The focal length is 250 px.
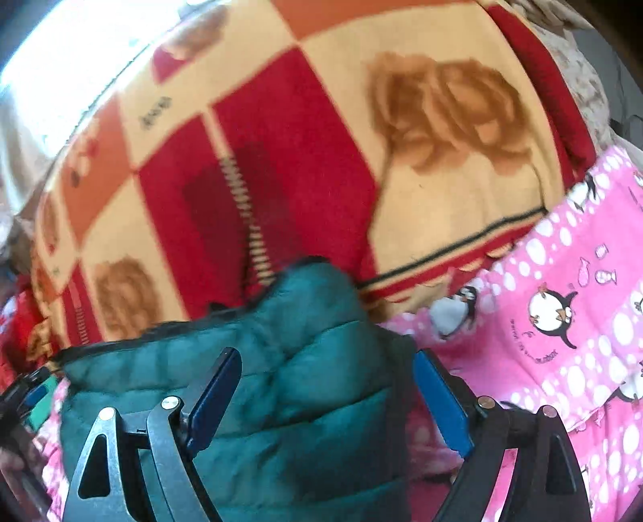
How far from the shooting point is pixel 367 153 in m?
0.204

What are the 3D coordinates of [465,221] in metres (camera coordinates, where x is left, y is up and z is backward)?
(-0.133, 0.059, -0.200)

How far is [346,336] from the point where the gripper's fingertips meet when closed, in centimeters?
1.9

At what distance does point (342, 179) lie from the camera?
0.214 m

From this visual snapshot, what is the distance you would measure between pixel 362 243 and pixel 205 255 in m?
0.170

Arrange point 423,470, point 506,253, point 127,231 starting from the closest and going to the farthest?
point 423,470, point 506,253, point 127,231

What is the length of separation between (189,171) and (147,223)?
3.71 inches

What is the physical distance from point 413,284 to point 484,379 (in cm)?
10.9

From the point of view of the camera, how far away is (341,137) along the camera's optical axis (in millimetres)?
202

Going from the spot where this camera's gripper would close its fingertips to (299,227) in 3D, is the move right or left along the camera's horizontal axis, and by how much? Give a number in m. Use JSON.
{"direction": "left", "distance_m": 0.025}

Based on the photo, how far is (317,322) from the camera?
15.2 centimetres

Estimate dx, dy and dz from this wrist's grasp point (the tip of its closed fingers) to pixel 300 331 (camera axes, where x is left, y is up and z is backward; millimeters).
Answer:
(16, 6, -26)

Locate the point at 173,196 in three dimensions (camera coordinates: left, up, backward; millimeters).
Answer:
(178, 104, -241)

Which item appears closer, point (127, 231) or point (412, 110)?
point (412, 110)

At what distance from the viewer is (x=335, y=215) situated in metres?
0.223

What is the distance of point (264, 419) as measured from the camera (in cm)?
13.5

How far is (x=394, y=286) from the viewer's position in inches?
8.90

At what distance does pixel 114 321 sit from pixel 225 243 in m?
0.297

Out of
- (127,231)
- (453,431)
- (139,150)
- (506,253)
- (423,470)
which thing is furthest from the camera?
(127,231)

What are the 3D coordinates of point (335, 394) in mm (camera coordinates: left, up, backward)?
(-6, -61, -129)

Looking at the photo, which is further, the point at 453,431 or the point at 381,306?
the point at 381,306

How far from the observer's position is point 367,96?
0.187m

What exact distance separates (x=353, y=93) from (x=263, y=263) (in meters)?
0.196

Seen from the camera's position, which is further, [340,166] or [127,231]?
[127,231]

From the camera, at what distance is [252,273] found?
0.251m

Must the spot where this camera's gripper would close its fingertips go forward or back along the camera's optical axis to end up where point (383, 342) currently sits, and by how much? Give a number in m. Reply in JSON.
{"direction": "forward", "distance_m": 0.025}

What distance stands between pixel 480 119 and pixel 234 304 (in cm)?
33.6
